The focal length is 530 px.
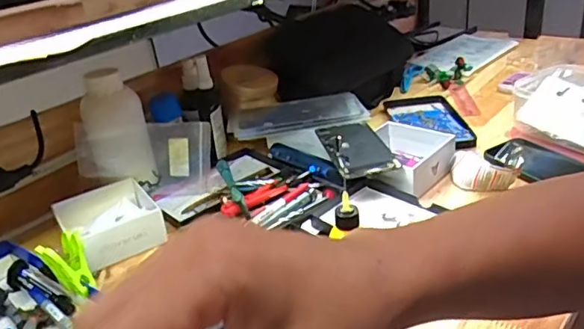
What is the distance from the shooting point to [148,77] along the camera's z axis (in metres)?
0.745

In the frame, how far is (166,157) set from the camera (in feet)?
2.190

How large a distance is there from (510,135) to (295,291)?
61.6cm

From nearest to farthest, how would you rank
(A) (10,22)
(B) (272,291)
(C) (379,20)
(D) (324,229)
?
(B) (272,291) → (A) (10,22) → (D) (324,229) → (C) (379,20)

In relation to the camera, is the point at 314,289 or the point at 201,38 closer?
the point at 314,289

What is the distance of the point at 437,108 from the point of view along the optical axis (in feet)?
2.721

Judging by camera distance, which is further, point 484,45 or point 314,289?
point 484,45

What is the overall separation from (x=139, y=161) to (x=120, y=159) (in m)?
0.022

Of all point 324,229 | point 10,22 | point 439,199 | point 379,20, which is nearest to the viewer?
point 10,22

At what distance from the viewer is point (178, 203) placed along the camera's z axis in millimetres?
684

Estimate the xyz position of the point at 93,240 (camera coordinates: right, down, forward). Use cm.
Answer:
(-20.8, 8.0, 55.8)

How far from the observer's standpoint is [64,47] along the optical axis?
0.350 metres

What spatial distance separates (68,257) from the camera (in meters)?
0.491

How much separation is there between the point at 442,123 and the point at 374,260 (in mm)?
593

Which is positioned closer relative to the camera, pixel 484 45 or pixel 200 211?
pixel 200 211

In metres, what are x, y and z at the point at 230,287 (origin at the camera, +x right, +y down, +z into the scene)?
(-0.020, 0.040, 0.173)

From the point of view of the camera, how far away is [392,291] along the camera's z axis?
0.213 m

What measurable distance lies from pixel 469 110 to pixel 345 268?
0.668 metres

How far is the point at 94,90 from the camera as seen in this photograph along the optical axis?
0.620 m

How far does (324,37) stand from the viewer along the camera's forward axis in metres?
0.933

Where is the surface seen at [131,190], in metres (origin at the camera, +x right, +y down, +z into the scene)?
(-0.197, 0.032, 0.655)

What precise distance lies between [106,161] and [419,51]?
674 mm

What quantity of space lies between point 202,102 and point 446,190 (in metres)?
0.347
